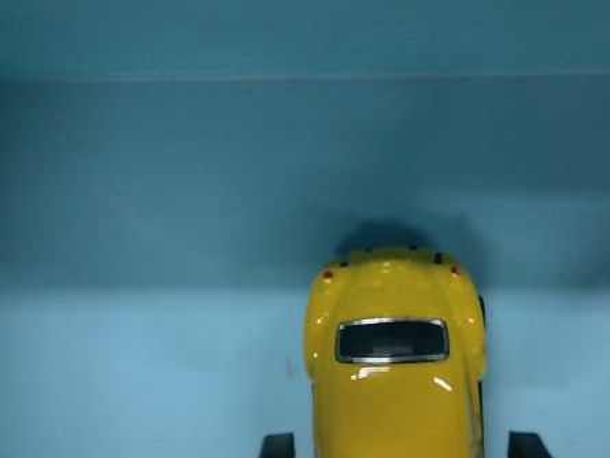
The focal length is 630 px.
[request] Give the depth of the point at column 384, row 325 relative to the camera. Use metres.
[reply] 0.151m
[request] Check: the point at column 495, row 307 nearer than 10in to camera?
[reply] yep
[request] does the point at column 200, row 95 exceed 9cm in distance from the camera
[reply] yep
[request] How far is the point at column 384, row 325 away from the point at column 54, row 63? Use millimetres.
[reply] 108mm
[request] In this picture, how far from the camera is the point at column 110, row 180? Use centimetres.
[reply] 18.7cm
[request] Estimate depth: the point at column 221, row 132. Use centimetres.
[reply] 18.1cm
